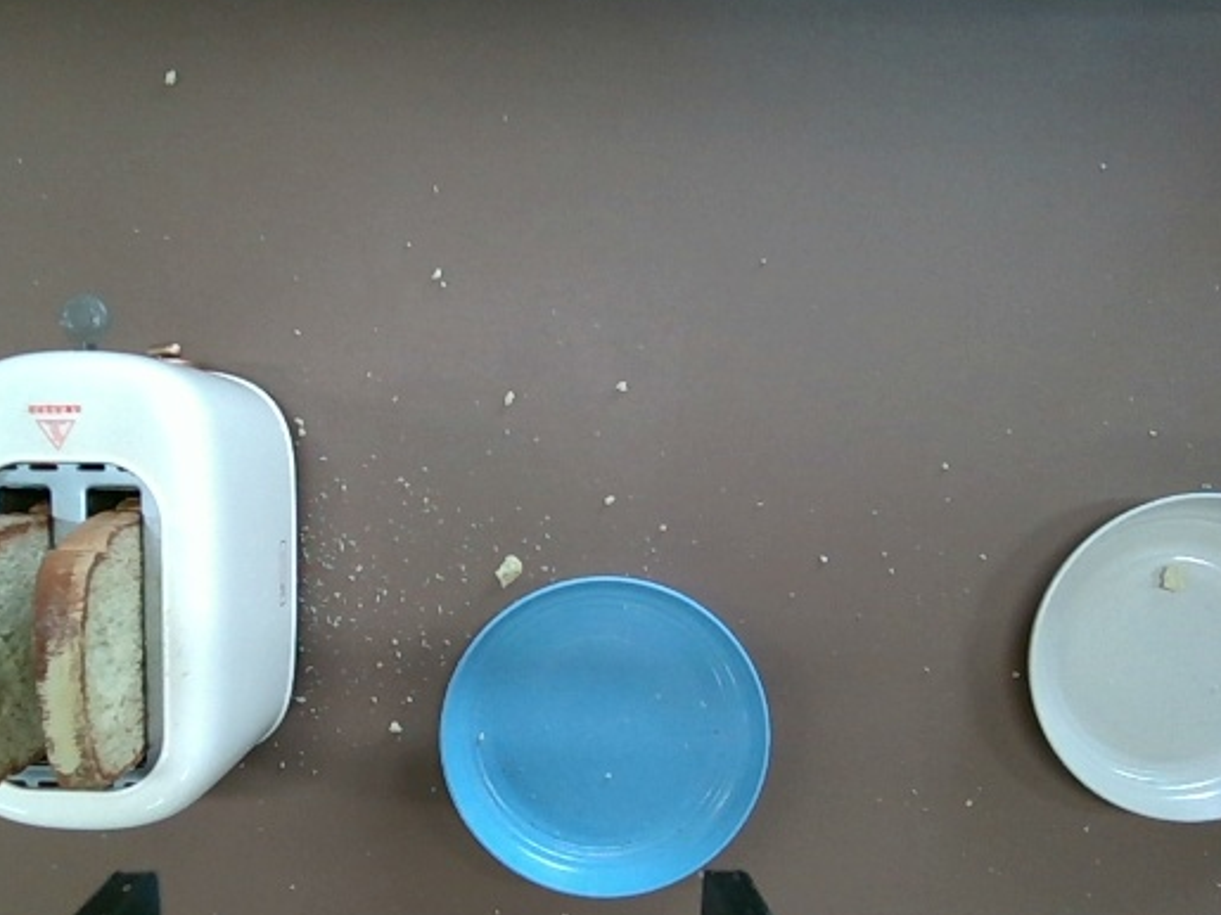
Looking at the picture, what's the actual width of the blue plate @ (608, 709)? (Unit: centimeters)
19.7cm
